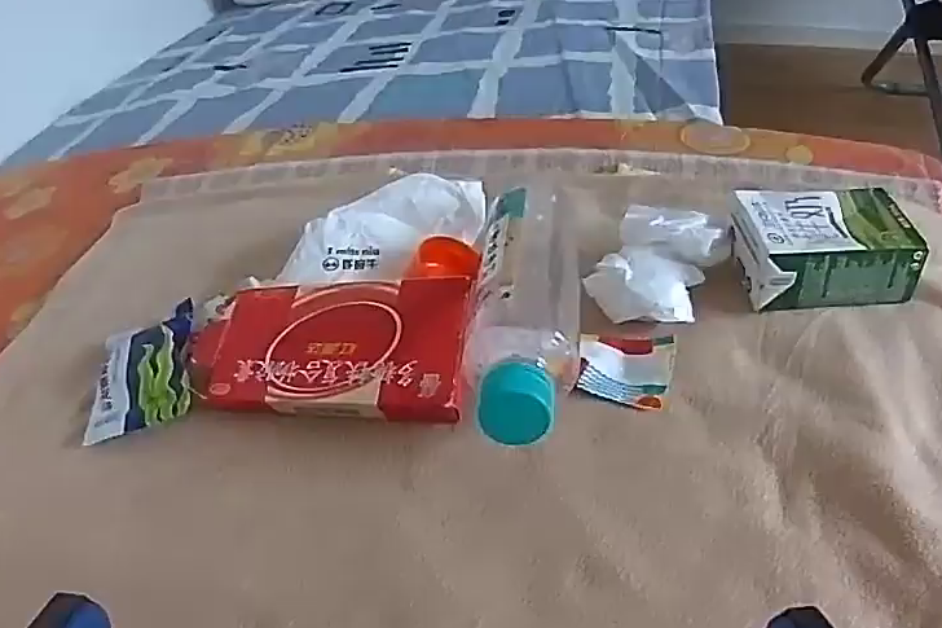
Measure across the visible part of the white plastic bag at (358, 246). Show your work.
Physical size ~ 14.0 cm
Opposite edges: (280, 283), (481, 189)
Apparent size = sqrt((481 - 280)**2 + (283 - 189)**2) = 222 px
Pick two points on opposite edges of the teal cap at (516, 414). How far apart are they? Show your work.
Physical size ~ 3.7 cm
Opposite edges: (516, 358), (516, 446)
Apparent size = 446 - 358 = 88 px
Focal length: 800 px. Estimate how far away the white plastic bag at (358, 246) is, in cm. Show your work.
Distance = focal length * physical size / apparent size = 800 * 14.0 / 222 = 50.5 cm
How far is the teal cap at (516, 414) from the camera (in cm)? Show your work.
Distance = focal length * physical size / apparent size = 800 * 3.7 / 88 = 33.6 cm
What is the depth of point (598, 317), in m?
0.437
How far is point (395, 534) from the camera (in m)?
0.347
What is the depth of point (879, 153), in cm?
60.4
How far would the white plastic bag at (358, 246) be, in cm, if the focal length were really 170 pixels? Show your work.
Distance = focal length * physical size / apparent size = 170 * 14.0 / 222 = 10.7 cm
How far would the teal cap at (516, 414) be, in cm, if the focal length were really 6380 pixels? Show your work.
Distance = focal length * physical size / apparent size = 6380 * 3.7 / 88 = 268.2 cm
